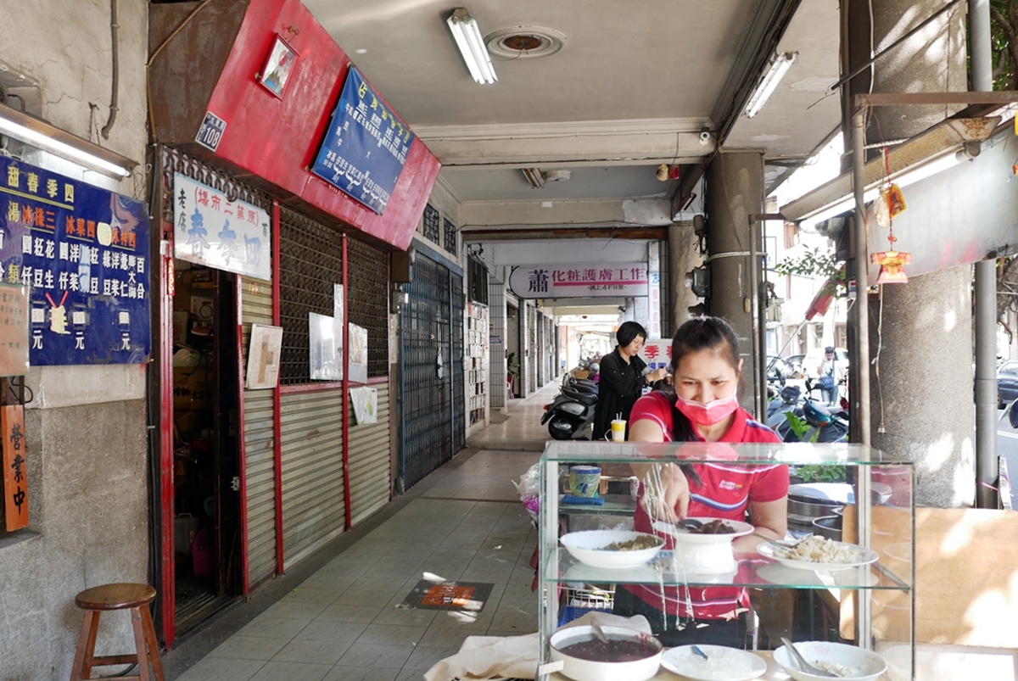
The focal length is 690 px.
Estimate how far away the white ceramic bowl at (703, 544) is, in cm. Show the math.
Opposite edges: (653, 527), (754, 527)
Physical span parallel to the image plane ≈ 25.1 cm
Apparent span = 754 - 653 = 101 px
Depth = focal length · physical span / apparent span = 690 · 25.1 / 101 = 171.5 cm
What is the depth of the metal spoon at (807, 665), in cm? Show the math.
Opposite edges: (781, 637), (835, 677)
Physical span parallel to the image plane ≈ 16.3 cm
Apparent span = √((835 - 781)² + (677 - 637)²) = 67 px
Depth = focal length · physical span / apparent span = 690 · 16.3 / 67 = 167.9 cm
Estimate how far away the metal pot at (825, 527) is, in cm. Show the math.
Opposite edges: (812, 527), (842, 527)
Physical span parallel to the image plane ≈ 7.9 cm
Apparent span = 842 - 812 = 30 px
Depth = focal length · physical span / apparent span = 690 · 7.9 / 30 = 181.7 cm
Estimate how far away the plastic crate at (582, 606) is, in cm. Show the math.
Opposite edges: (561, 608), (613, 598)
Physical span parallel to the image plane ≈ 14.9 cm
Apparent span = √((613 - 561)² + (608 - 598)²) = 53 px
Depth = focal length · physical span / apparent span = 690 · 14.9 / 53 = 194.0 cm
